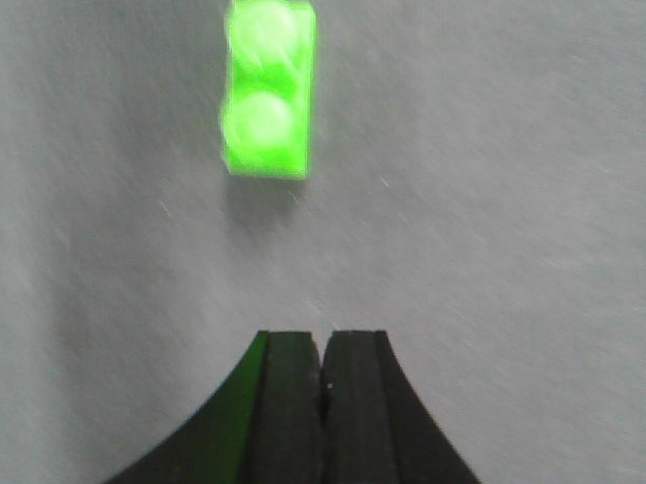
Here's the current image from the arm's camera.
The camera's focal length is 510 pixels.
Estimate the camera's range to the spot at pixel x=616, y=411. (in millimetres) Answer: The spot at pixel x=616, y=411 sits about 233 millimetres away.
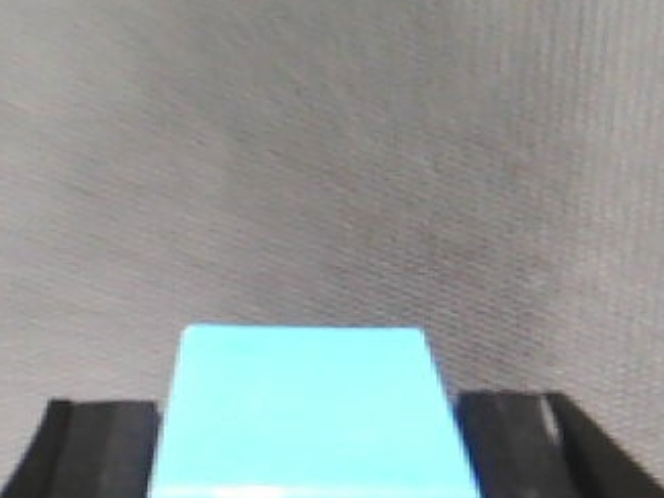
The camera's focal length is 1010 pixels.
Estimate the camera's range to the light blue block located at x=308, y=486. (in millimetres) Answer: The light blue block located at x=308, y=486 sits about 89 millimetres away.
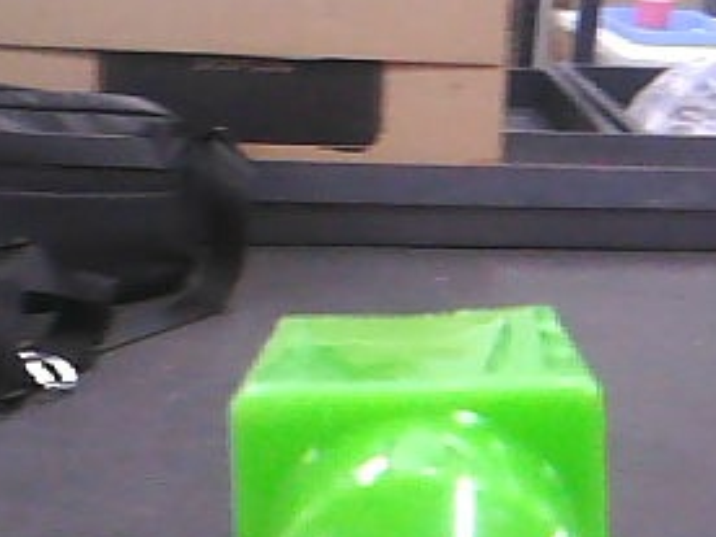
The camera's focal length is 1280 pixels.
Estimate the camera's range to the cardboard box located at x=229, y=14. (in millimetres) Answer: The cardboard box located at x=229, y=14 sits about 1028 millimetres away.
